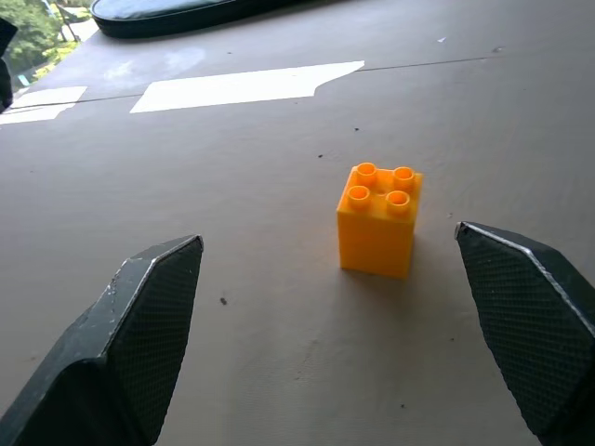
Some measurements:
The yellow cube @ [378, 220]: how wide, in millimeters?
Approximately 29 millimeters

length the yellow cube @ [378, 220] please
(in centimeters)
Approximately 4.3 centimeters

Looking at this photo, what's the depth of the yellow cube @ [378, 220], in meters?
Approximately 0.136 meters

